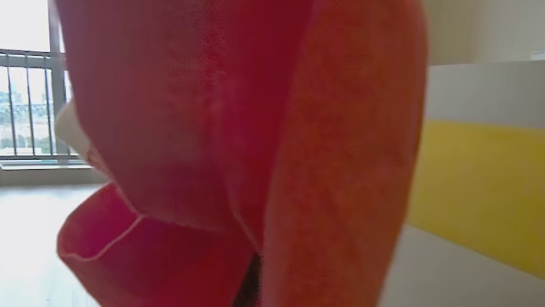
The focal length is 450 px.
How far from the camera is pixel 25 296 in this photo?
5.031 ft

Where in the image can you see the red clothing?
(249, 81)

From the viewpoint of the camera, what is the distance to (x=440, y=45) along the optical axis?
7.289 feet

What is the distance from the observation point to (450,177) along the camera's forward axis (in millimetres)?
1196

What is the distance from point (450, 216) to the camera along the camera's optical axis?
1.18m

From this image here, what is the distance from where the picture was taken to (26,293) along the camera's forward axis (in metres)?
1.56

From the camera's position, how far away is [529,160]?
3.195 ft

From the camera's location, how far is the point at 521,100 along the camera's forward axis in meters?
1.15

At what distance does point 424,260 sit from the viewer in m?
0.94

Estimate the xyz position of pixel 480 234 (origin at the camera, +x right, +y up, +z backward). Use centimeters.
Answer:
(50.9, -19.8, -107.8)

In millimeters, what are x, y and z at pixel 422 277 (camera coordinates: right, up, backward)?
(295, -245, -869)
